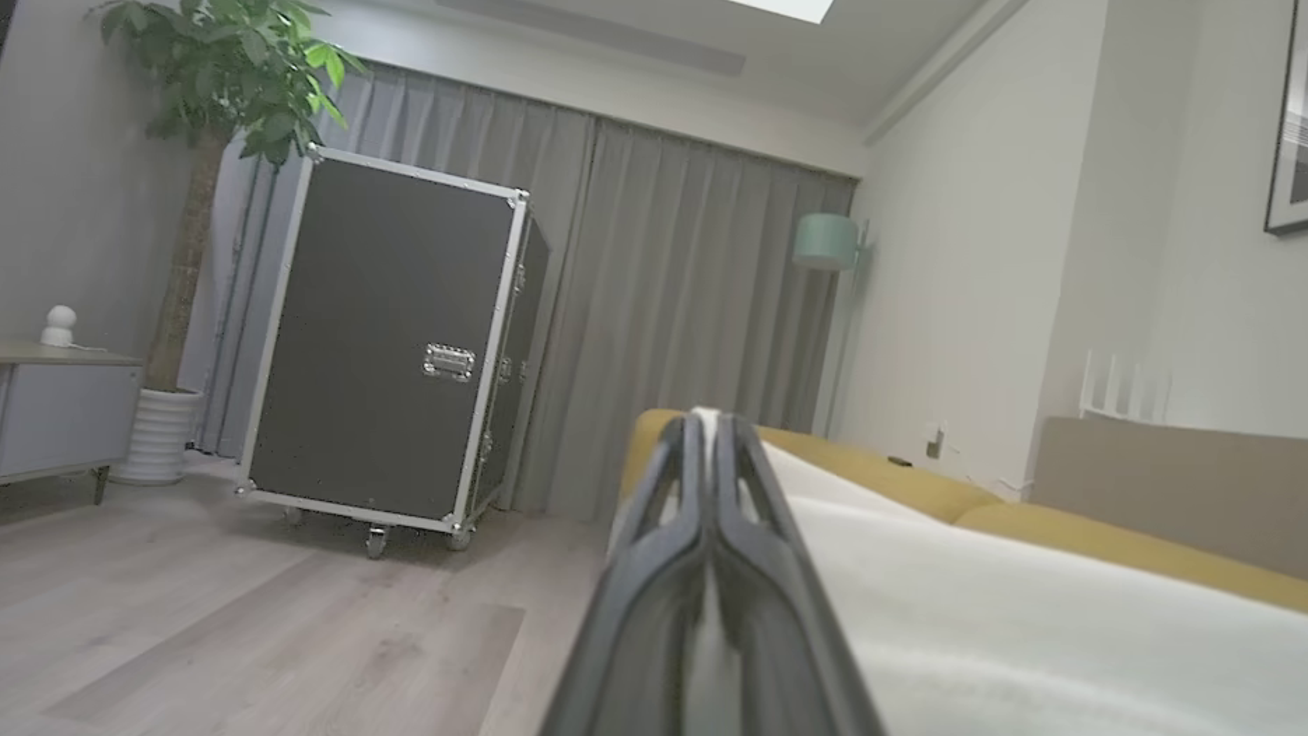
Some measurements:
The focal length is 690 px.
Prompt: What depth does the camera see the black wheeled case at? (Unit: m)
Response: 2.2

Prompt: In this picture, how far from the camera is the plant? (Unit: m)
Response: 2.4

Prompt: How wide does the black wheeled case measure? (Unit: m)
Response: 0.7

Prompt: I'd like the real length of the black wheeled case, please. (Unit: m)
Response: 1.2

